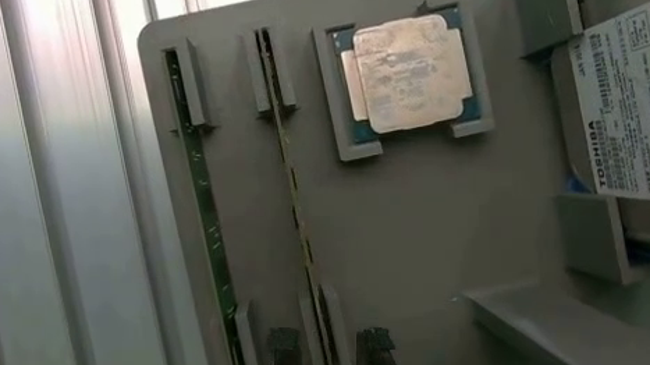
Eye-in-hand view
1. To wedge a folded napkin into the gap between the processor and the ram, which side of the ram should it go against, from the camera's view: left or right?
right
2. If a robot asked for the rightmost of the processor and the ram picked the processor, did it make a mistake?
no
